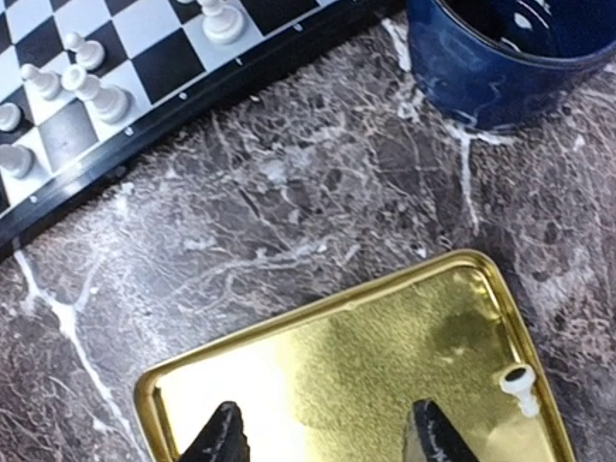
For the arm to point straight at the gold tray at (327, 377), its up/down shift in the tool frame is 7.8 cm down.
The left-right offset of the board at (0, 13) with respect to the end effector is 20.7 cm to the left.
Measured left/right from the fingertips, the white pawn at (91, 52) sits 12.2 cm to the left.
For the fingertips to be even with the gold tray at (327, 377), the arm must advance 8.1 cm.
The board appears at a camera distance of 24.8 cm.
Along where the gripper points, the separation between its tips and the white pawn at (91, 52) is 16.9 cm.
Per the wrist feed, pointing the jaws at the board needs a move up.
